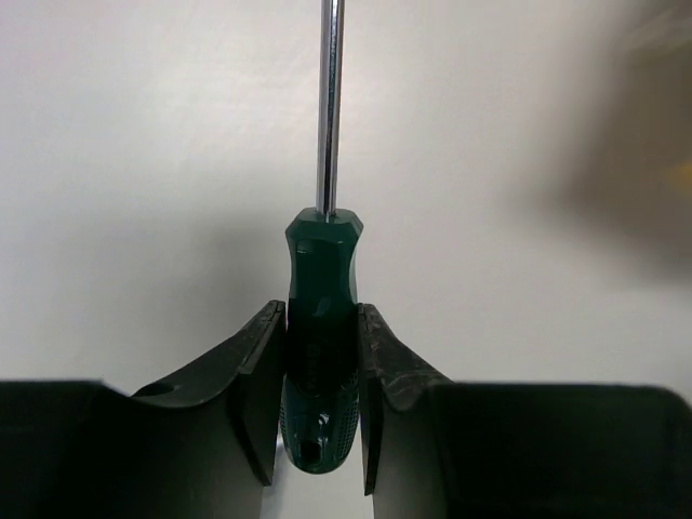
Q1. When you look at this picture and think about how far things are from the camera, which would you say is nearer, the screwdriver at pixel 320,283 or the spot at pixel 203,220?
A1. The screwdriver at pixel 320,283.

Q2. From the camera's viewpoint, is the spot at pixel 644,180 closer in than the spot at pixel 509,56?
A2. No.

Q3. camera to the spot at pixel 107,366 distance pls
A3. 0.256 m.

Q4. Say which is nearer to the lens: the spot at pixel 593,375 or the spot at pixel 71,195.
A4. The spot at pixel 71,195.

